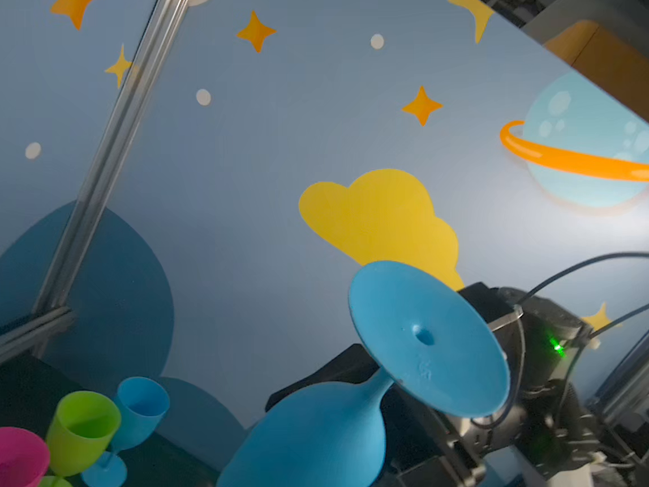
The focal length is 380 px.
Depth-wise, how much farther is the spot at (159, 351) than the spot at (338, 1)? 10.7 cm
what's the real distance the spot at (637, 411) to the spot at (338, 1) 86.7 cm
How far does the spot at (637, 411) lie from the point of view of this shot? 73.5 cm
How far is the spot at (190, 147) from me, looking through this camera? 69.0 cm
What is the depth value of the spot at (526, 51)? 66.4 cm
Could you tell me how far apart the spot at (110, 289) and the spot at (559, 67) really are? 88.3 cm
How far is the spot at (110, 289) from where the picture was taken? 73.6 cm
